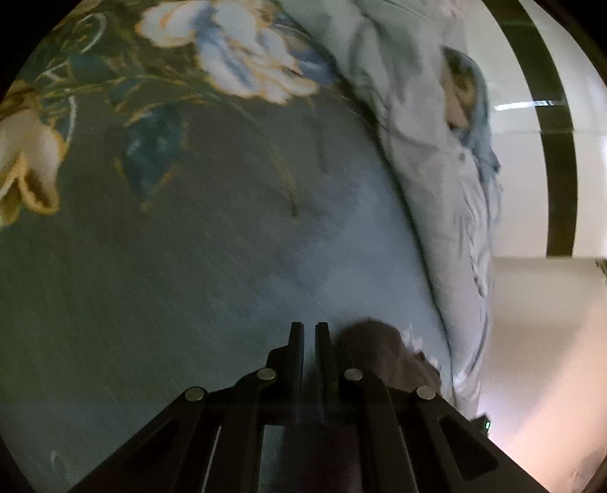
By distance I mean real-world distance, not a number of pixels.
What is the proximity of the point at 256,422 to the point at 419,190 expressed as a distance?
23.5 cm

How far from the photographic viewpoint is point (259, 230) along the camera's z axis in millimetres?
137

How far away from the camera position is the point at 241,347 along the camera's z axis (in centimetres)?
12.7

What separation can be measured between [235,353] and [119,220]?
0.10m

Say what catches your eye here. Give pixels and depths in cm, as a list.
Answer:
- quilt (436, 190): 20.6 cm

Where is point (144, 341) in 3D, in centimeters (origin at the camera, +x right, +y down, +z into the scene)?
(-8.2, 3.8, 9.4)

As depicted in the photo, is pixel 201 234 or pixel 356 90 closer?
pixel 201 234

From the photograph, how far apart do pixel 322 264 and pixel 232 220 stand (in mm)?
71

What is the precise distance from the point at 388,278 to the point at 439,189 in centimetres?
11.0

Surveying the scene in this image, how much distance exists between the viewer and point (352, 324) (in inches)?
7.23

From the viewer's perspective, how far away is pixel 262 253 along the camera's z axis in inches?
5.42

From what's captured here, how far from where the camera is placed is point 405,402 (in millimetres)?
65

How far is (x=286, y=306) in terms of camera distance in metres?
0.15

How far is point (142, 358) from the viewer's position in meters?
0.09

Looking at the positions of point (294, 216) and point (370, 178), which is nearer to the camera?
point (294, 216)

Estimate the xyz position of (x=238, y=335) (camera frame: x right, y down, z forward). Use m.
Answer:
(-0.039, 0.040, 0.127)

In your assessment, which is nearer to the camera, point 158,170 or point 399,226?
point 158,170

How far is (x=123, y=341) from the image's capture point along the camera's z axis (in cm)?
8.7
